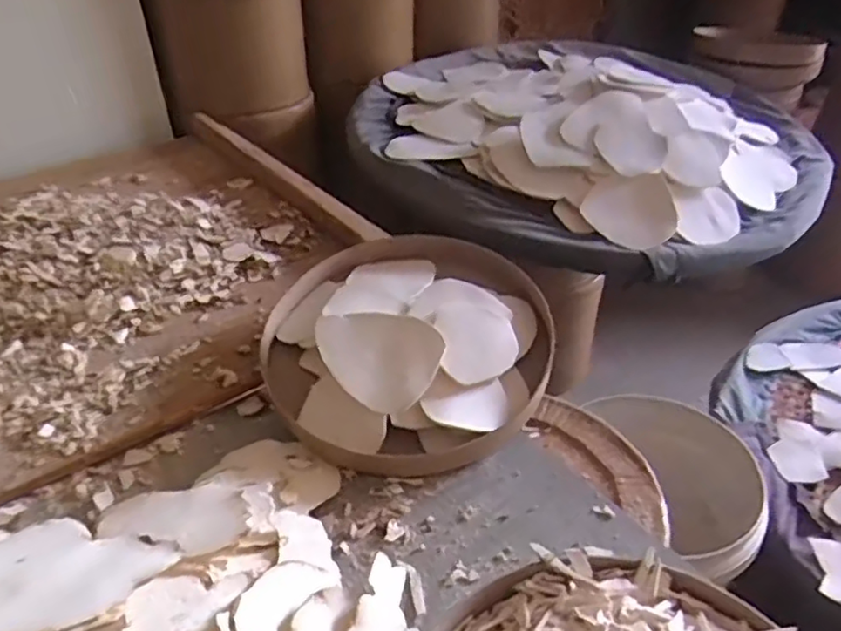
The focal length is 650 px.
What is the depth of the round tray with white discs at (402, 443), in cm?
69.5
